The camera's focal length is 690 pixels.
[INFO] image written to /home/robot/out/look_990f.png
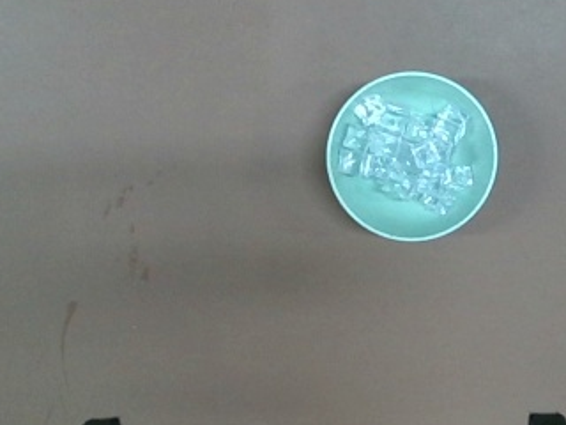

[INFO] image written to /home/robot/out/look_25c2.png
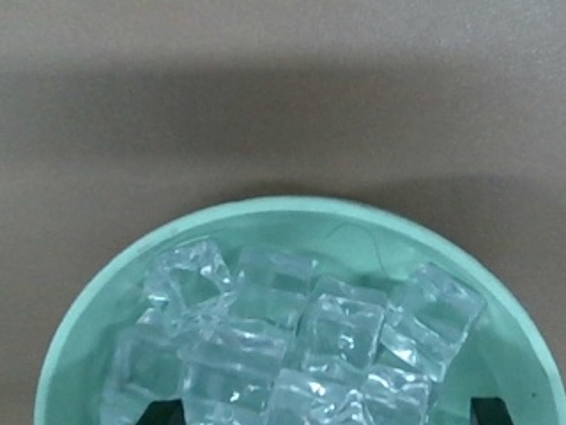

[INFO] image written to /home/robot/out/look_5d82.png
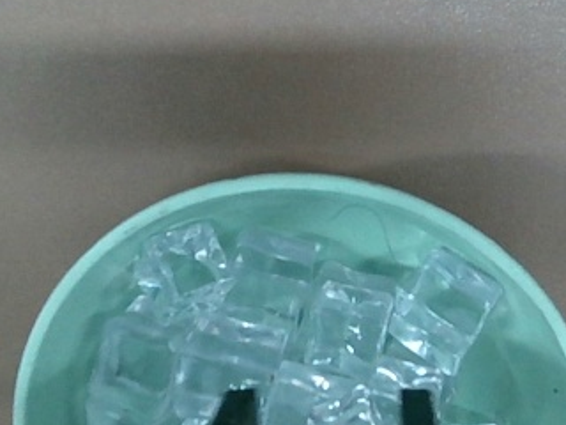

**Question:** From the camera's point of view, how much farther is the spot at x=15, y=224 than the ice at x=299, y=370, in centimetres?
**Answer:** 3.3 centimeters

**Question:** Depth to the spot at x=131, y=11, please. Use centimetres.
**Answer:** 19.3 centimeters

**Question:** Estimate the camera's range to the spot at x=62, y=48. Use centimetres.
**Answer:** 19.9 centimeters

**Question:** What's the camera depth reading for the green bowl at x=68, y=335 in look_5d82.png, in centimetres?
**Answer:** 17.1 centimeters

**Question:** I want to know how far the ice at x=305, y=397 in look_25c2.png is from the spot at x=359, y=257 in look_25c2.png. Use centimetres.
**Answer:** 4.4 centimeters

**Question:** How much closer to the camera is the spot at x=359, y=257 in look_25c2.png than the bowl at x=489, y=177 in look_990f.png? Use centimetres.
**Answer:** 32.7 centimeters

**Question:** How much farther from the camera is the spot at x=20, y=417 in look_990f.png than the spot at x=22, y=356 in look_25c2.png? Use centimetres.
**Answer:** 45.0 centimeters

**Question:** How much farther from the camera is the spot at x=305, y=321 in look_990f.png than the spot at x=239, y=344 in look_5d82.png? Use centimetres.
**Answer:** 44.2 centimeters

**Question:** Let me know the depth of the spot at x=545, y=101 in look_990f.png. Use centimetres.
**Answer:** 55.0 centimeters

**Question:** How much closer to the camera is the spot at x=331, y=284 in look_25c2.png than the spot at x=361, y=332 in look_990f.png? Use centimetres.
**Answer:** 41.9 centimeters

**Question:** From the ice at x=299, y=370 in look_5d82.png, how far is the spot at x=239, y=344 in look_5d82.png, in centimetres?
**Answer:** 1.7 centimeters

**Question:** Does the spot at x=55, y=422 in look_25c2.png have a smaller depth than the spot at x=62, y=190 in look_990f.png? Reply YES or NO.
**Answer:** YES

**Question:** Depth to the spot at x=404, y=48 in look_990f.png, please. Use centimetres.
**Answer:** 56.2 centimeters

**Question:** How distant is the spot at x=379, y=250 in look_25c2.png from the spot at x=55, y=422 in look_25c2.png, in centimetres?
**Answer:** 9.6 centimeters

